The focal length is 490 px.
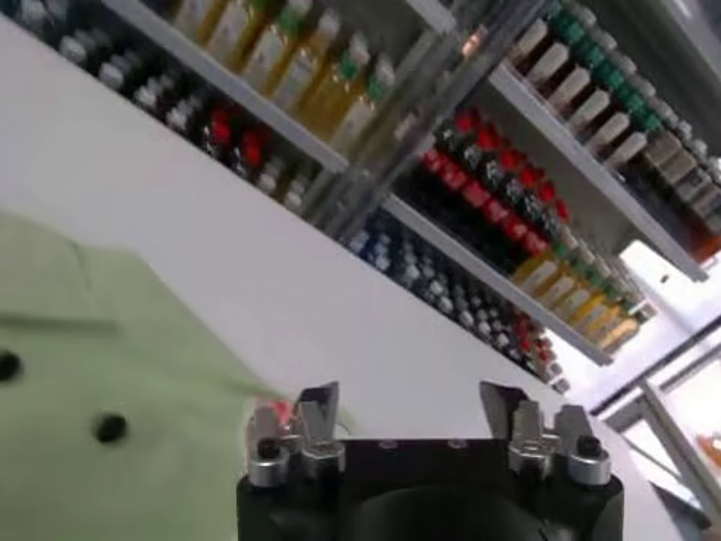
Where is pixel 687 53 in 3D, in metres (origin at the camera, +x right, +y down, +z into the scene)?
(0.776, -0.512, 1.108)

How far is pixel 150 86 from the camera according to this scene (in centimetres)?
105.1

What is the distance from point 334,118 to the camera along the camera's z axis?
103.3 cm

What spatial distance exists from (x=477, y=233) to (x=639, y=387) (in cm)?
62.9

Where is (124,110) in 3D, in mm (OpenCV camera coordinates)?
(-225, -151, 472)

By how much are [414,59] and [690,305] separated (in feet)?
5.13

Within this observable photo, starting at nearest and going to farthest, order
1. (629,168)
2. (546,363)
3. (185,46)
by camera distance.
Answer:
(185,46), (629,168), (546,363)

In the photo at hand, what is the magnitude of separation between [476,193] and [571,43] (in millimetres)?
368

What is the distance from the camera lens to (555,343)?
2.00 meters

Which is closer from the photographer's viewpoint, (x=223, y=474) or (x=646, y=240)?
(x=223, y=474)

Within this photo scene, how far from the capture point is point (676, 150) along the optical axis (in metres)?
1.12

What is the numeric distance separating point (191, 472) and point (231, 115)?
100.5 centimetres

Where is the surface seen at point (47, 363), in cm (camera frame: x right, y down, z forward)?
(-15.9, 4.7, 25.1)

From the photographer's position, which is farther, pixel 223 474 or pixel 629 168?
pixel 629 168

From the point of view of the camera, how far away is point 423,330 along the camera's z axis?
560mm

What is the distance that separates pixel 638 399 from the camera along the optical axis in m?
1.26

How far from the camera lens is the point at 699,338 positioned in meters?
1.24

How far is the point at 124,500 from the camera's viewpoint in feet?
0.75

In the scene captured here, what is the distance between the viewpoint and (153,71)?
1.13 metres

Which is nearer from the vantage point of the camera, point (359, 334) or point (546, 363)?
point (359, 334)

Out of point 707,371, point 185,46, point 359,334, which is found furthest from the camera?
point 707,371

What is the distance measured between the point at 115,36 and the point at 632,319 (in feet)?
4.86

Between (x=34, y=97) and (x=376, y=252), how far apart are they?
0.92 m
